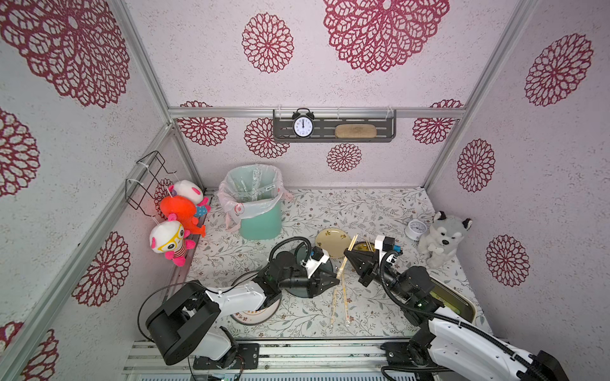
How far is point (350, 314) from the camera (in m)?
0.840
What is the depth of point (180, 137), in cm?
101.9
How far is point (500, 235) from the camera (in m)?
0.822
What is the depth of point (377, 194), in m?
1.220
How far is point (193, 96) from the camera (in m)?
0.910
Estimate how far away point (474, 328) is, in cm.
51.7
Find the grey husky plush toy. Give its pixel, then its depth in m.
(441, 241), 0.855 m
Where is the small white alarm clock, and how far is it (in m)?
(416, 228), 1.034 m
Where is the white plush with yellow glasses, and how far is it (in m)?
(169, 238), 0.811 m
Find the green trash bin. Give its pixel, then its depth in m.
(252, 193), 0.923 m
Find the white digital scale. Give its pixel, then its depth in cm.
(434, 284), 56.5 cm
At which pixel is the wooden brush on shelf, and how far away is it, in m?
(341, 131), 0.925 m
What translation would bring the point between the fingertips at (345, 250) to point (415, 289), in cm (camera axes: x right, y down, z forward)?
15.0, 7.7, -11.6
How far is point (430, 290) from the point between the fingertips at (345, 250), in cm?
23.3
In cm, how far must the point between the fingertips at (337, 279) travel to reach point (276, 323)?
27.6
